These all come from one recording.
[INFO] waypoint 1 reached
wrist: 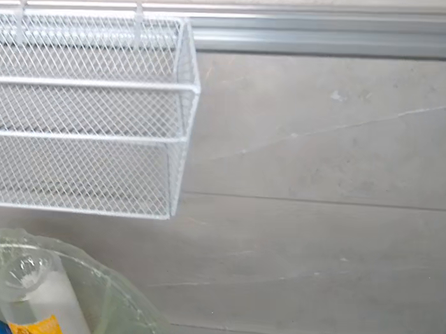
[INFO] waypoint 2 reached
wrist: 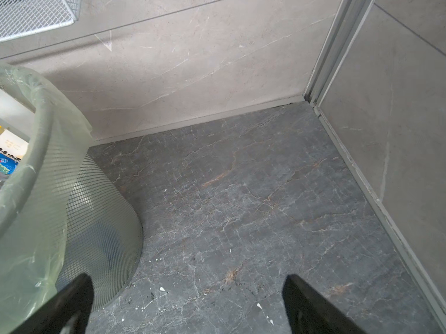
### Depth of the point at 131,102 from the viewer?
The depth is 17.4 in.

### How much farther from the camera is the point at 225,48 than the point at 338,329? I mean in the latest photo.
13.5 in behind.

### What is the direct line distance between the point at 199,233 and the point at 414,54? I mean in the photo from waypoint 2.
I get 16.8 in.

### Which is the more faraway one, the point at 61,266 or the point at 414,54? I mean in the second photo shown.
The point at 414,54 lies farther out.

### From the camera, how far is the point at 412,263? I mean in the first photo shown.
Roughly 25.2 in from the viewpoint.

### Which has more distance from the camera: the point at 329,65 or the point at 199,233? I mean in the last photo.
The point at 329,65, it's more distant.

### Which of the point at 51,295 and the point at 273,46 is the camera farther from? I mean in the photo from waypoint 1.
The point at 273,46, it's more distant.

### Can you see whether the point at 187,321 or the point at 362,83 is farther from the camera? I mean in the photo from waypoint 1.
Looks like the point at 187,321.

